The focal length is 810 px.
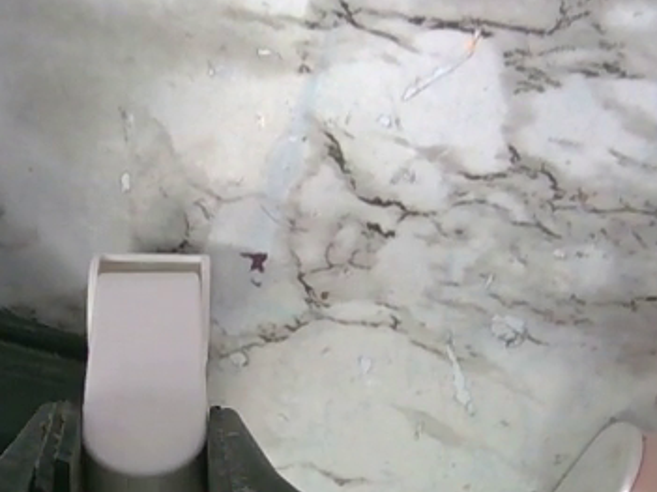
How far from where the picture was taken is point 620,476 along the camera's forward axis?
0.19 metres

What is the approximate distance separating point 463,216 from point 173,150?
7.0cm

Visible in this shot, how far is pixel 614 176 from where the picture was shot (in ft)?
0.62

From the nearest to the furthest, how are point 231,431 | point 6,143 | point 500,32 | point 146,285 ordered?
point 231,431 → point 146,285 → point 500,32 → point 6,143

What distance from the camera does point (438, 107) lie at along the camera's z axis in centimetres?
18.8

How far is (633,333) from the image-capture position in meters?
0.20

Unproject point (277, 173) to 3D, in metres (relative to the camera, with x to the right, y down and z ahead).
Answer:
(-0.013, -0.017, 0.197)

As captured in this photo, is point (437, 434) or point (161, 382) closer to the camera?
point (161, 382)

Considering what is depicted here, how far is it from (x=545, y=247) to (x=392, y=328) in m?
0.04

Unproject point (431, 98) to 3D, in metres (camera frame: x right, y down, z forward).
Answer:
(0.021, -0.032, 0.187)

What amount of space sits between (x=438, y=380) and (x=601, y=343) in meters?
0.04

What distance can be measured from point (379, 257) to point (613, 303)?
5.3 centimetres

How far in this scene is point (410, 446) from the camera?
8.52 inches

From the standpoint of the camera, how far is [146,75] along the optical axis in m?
0.19

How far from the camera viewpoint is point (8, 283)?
0.705 feet

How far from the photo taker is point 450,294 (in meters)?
0.20

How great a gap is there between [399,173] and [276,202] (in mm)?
30

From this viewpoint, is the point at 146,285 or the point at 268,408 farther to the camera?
the point at 268,408

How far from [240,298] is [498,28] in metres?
0.09

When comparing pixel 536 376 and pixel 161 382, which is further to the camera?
pixel 536 376

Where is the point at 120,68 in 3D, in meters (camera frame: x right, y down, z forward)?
(-0.050, -0.043, 0.192)

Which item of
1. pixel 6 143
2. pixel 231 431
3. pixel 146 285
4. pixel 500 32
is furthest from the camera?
pixel 6 143

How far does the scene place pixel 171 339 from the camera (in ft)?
0.49
